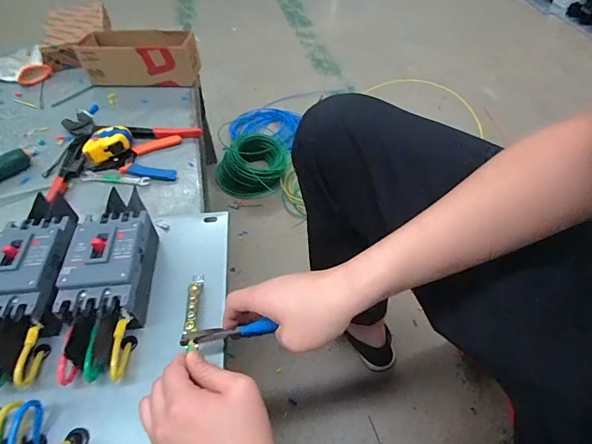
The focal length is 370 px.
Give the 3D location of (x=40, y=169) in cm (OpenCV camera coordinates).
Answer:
(-43.6, -8.9, 63.4)

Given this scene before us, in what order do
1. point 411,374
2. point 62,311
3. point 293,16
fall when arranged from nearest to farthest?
point 62,311 → point 411,374 → point 293,16

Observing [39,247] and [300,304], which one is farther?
[39,247]

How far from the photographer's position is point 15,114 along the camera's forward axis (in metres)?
0.75

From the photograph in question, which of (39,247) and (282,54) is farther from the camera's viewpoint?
(282,54)

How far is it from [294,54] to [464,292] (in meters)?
1.63

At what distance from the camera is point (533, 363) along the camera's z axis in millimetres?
399

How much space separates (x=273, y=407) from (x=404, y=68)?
5.146ft

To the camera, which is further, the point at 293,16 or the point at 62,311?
the point at 293,16

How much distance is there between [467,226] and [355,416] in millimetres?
569

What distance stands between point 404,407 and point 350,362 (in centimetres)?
13.6

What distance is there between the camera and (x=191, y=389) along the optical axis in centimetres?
30.7

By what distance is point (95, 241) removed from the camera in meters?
0.40

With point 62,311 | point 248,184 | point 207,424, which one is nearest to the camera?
point 207,424

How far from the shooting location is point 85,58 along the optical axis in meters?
0.76

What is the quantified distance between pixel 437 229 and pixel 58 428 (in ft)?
1.33

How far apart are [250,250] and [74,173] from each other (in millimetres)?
504

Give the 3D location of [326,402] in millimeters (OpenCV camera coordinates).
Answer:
(63, 370, 762)

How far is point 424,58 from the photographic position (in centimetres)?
172.5

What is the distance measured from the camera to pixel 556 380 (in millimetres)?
385

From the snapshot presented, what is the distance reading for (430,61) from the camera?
5.575 feet

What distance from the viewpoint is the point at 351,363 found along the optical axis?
2.634 ft

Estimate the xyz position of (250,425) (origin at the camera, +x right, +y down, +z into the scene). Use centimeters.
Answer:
(-3.6, 16.3, 29.8)
